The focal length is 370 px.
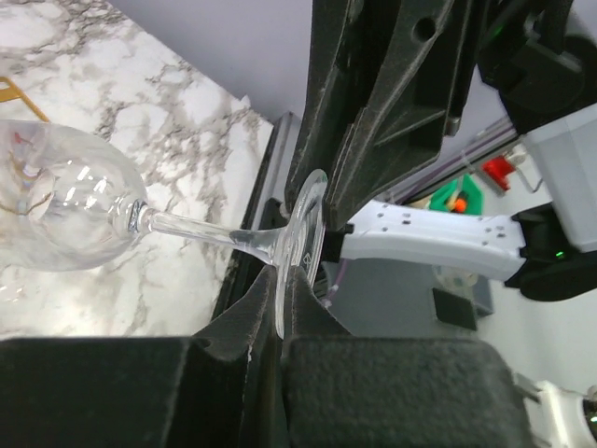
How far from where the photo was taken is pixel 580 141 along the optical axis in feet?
0.875

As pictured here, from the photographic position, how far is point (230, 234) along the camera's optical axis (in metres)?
0.154

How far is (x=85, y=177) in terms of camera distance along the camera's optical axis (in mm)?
152

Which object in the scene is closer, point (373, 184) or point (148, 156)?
point (373, 184)

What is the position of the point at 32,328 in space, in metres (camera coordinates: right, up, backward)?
(-0.234, -0.086, -0.313)

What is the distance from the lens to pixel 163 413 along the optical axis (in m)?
0.033

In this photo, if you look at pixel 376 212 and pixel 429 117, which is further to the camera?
pixel 376 212

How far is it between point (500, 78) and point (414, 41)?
13.1 centimetres

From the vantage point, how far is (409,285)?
2.328 ft

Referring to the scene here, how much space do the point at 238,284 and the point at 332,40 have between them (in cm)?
35.8

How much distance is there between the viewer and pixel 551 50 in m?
0.216

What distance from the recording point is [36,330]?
0.315 meters

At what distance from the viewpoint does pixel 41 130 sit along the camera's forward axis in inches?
6.17

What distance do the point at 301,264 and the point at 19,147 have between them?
0.125m

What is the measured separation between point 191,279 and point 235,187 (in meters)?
0.161

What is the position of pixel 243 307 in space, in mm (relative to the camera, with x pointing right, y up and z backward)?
(-16, -21, -99)

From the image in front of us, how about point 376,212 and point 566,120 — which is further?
point 376,212

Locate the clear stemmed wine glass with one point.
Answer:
[65, 201]
